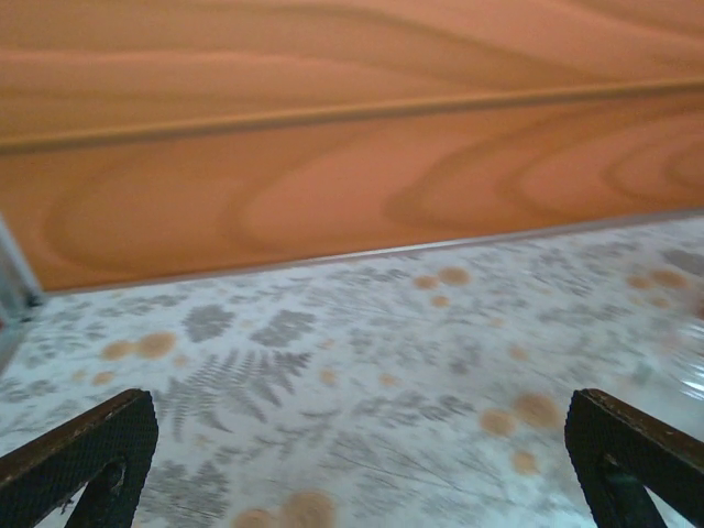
**Question:** Depth estimate for pixel [130, 109], please. A rough figure will do.
**Answer:** That's 477 mm.

**Question:** is the camera less than 300 mm away from pixel [165, 416]
(Y/N)
**Answer:** N.

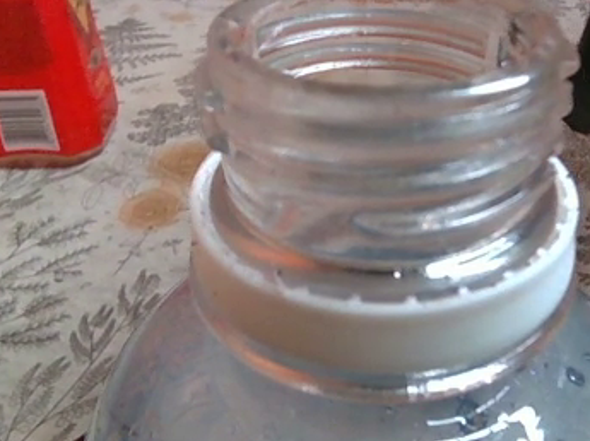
**Question:** Depth estimate for pixel [79, 21], please. A rough figure will do.
**Answer:** That's 316 mm.

**Question:** is the camera less than 30 mm away from pixel [565, 359]
(Y/N)
**Answer:** N.

